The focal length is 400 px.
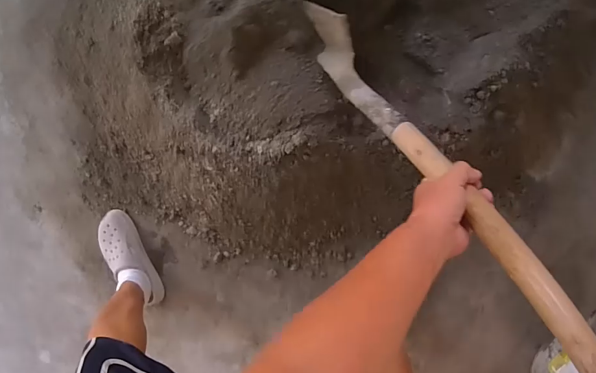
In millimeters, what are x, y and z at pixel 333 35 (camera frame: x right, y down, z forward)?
(57, -260, 644)

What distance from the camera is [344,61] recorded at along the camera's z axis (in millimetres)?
626

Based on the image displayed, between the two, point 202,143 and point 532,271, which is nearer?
point 532,271

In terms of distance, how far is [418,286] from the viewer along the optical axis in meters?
0.338

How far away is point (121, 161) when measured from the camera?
898 mm

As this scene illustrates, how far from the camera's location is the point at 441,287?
94.6cm

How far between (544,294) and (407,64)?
1.937ft

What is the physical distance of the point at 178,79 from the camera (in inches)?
30.20

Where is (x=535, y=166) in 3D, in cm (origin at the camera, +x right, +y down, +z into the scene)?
(59.1, -8.0, 88.1)

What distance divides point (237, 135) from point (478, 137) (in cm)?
46.8

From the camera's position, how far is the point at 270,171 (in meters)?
0.747

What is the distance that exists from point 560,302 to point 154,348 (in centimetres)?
107.7

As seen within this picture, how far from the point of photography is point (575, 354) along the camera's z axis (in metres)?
0.282

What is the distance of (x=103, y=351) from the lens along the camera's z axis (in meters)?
0.556

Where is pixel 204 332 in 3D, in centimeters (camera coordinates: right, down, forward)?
(-26.3, 39.5, 102.6)

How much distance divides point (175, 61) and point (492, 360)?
119.5 centimetres

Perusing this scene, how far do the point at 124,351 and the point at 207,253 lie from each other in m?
0.402

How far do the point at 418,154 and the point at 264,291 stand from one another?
0.645 m

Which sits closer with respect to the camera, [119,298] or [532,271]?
[532,271]

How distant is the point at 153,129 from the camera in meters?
0.801
